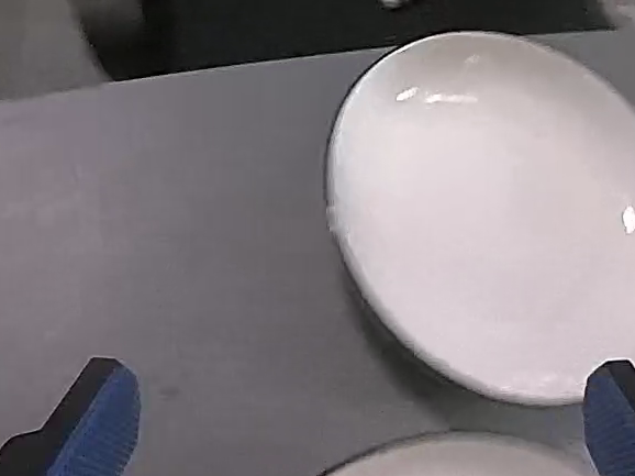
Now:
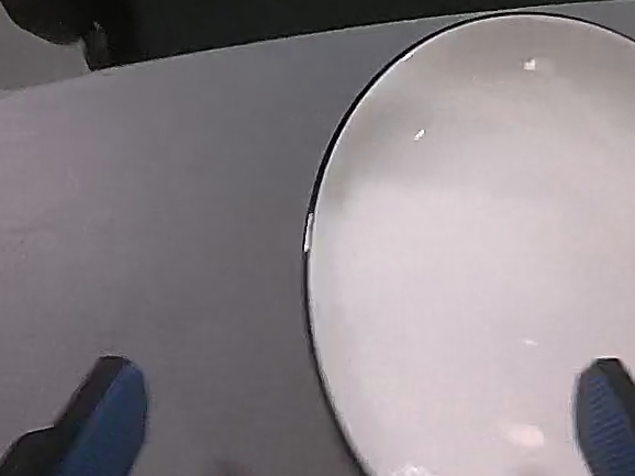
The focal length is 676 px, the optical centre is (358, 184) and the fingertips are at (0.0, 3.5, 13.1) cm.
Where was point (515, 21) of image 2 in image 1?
[469, 37]
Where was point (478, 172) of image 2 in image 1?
[443, 162]
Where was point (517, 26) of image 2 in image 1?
[470, 41]
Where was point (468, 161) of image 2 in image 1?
[435, 153]
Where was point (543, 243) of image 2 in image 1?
[497, 219]
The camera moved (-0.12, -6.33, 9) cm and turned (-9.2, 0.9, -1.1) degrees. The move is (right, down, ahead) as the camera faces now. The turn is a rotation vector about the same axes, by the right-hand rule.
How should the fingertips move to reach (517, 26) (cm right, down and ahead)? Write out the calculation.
Same point in image 1: (470, 41)
Lens distortion: small
With the camera's turn undone = (470, 41) rotated by (9.2, -0.9, 1.1) degrees = (468, -75)
Shift in y = -75 - 26 = -101 px
Pixels from centre = -75 - 184 = -259 px
Depth = (focal length * move down - pixels from centre * move ahead) / shift = (676 * (-6.33) - (-259) * 9) / (-101) = (-4279.08 - (-2331)) / (-101) = -1948.08 / (-101) = 19.3 cm
Right of the camera: about 4.7 cm
Down from the camera: about -4.7 cm
From the fingertips = (right, down, depth) - fingertips = (4.7, -4.7, 19.3) - (0.0, 3.5, 13.1) = (4.7, -8.2, 6.2) cm
Would closing now pinch that exact spot? no
